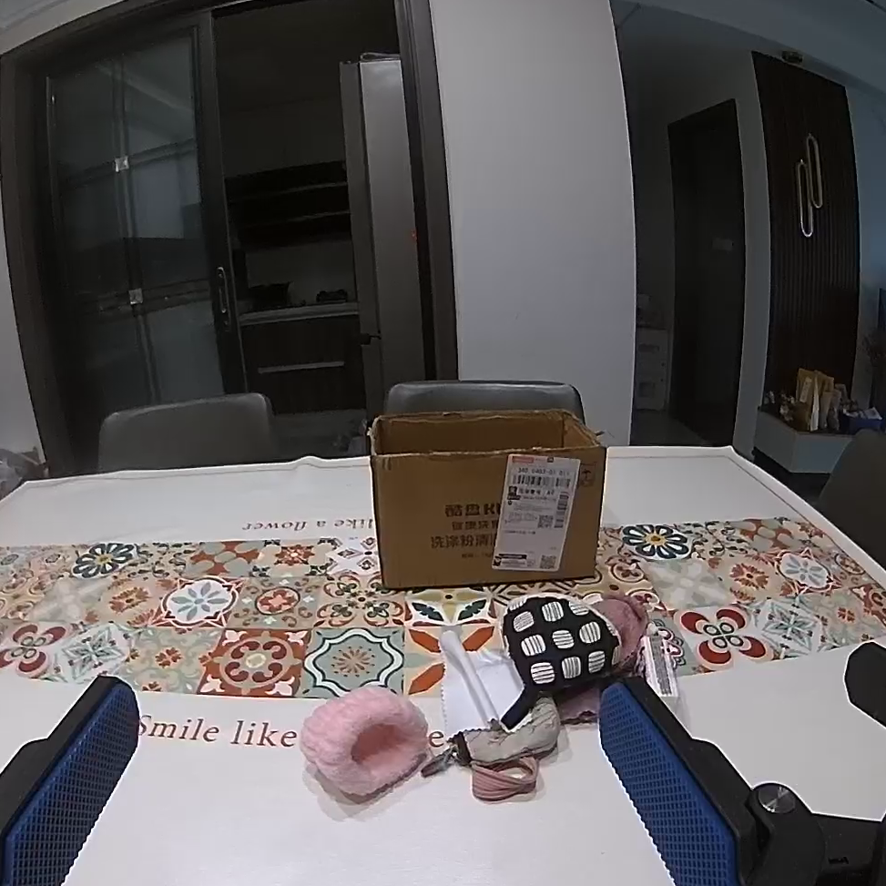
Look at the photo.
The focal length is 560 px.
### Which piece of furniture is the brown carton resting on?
The brown carton is resting on the table.

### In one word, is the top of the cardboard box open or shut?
Open

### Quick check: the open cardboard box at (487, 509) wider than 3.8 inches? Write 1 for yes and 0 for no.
1

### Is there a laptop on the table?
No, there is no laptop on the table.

